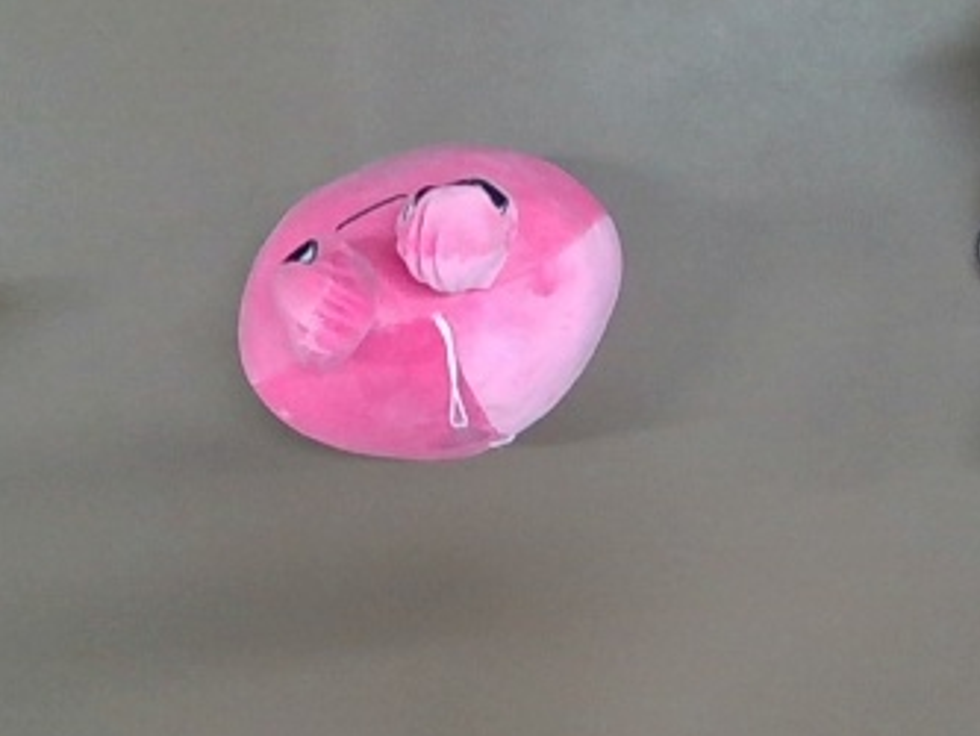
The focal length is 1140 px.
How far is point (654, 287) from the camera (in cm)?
63.2
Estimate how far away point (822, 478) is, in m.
0.651
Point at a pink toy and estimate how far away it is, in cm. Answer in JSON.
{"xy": [431, 295], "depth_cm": 48.2}
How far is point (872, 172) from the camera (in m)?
0.616
